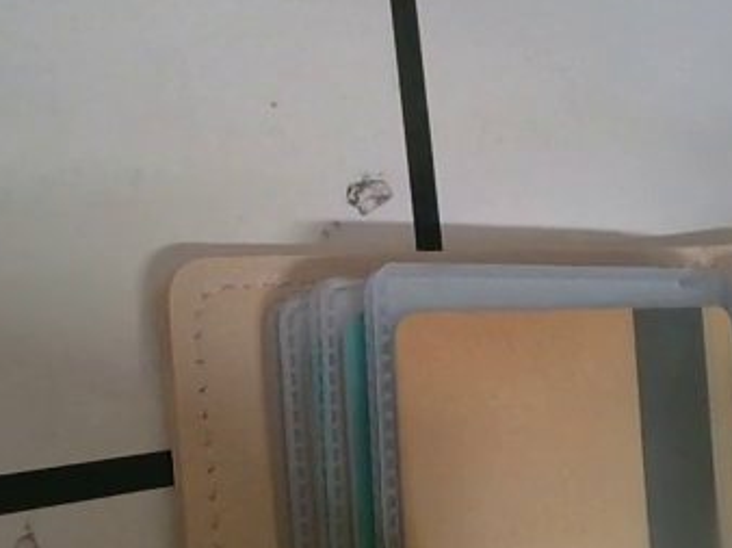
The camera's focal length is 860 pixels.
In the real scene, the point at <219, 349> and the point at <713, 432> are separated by 6.8 centimeters, point to point.
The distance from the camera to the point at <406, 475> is 9.5 centimeters.
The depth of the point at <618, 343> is 10.9 centimeters.
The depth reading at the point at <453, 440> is 9.8 centimeters.
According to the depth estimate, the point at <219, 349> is 9.7 centimeters from the camera.
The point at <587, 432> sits 10.5 centimeters from the camera.
